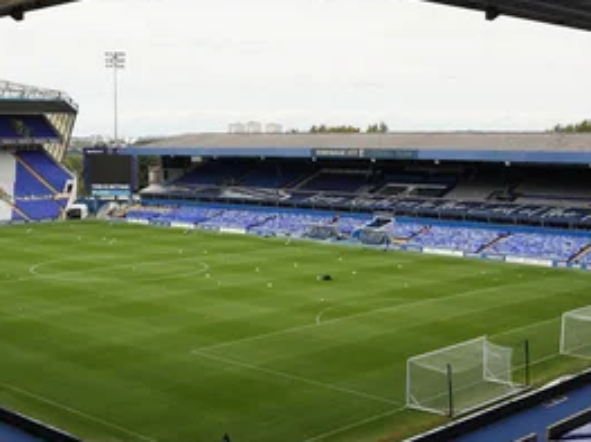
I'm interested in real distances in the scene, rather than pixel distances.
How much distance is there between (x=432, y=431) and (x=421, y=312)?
603 inches

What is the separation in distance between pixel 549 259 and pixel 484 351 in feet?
94.5

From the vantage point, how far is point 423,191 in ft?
238

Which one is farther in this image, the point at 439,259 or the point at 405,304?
the point at 439,259

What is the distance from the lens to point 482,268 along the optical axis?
2023 inches

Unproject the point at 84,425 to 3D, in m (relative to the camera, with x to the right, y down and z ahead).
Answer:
(-5.56, 5.40, 22.40)

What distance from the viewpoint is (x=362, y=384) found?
26.9 m

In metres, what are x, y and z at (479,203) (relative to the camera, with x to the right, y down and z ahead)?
(13.56, -1.21, 68.49)

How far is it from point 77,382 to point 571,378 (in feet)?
49.8

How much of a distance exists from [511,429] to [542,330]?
11602mm

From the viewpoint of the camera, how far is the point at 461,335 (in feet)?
111

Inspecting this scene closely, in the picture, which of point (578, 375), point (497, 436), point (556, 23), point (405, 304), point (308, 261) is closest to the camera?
point (556, 23)

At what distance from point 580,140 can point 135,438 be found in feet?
169

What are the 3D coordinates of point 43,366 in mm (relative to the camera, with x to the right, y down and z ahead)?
(-8166, 4740, 27572)

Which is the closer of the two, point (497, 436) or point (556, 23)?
point (556, 23)

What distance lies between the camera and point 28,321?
3389 cm

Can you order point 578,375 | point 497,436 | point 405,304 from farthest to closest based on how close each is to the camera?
1. point 405,304
2. point 578,375
3. point 497,436

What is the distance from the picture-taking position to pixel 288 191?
78.1m

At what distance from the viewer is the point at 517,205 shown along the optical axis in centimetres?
6654

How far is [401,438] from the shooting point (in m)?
22.5

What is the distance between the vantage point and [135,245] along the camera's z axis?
190 ft

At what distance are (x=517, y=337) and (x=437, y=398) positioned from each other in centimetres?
916

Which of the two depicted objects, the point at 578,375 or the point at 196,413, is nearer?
the point at 196,413
